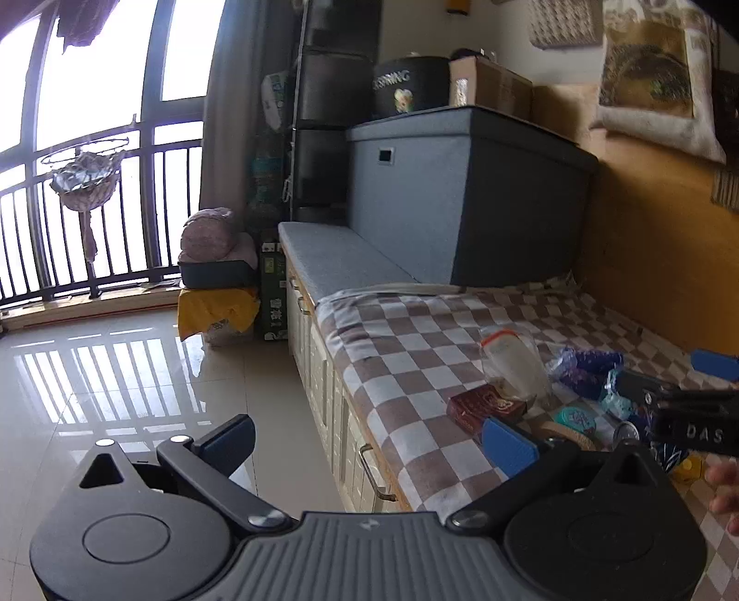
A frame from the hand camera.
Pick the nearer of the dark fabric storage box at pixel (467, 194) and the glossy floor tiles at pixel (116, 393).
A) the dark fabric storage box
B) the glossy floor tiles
A
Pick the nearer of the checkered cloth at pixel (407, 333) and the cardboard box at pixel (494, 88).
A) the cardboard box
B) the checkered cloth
B
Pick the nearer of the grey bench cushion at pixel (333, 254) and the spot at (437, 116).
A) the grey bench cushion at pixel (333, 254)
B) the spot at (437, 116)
B
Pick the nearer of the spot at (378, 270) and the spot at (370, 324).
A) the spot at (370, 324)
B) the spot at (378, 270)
A
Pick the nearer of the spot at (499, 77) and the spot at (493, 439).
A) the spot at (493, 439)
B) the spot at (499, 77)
A
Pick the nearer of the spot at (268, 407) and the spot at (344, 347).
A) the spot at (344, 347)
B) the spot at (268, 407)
A
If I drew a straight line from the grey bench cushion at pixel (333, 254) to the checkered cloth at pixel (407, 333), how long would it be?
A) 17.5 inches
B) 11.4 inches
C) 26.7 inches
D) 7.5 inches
A
